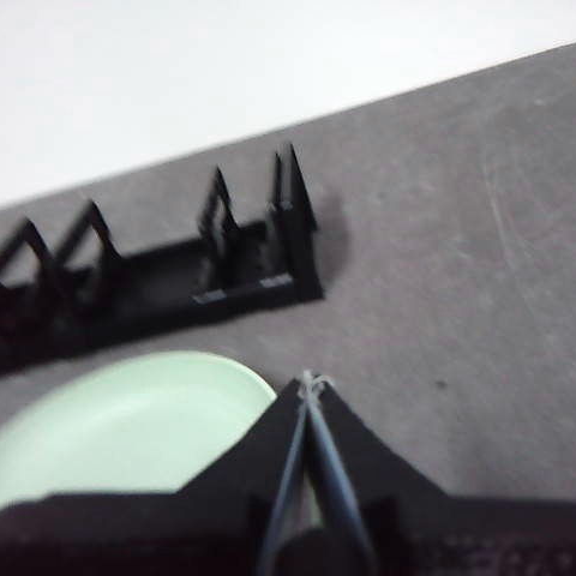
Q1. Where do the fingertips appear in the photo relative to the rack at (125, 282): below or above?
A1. below

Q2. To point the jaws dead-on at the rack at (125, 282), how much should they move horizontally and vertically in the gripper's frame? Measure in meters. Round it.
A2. left: 0.17m, down: 0.10m

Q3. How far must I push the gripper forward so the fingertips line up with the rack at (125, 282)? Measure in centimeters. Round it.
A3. 34cm

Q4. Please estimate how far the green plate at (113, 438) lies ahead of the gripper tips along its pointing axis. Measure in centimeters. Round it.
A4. 17cm

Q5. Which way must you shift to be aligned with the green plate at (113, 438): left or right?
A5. left

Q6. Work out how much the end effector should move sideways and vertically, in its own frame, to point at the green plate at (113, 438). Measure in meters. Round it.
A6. left: 0.12m, down: 0.13m

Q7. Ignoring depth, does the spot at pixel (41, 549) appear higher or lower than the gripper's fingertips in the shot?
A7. lower

